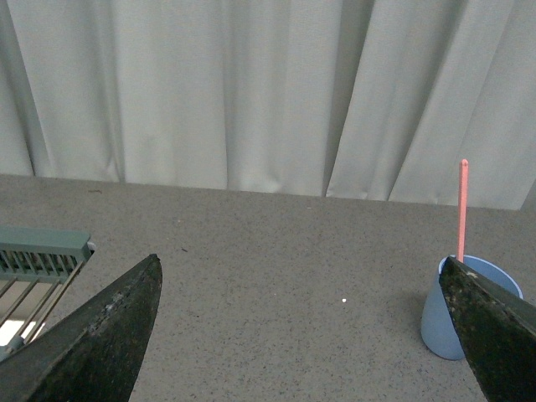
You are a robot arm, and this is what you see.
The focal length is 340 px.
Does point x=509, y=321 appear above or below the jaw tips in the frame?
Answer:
Below.
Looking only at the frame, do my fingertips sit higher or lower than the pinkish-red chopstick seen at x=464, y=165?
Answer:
Lower.
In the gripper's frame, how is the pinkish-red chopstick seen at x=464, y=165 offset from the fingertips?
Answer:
Right by 182 millimeters, down by 57 millimeters, forward by 219 millimeters.
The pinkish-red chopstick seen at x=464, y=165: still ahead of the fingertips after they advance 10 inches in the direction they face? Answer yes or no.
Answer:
No.
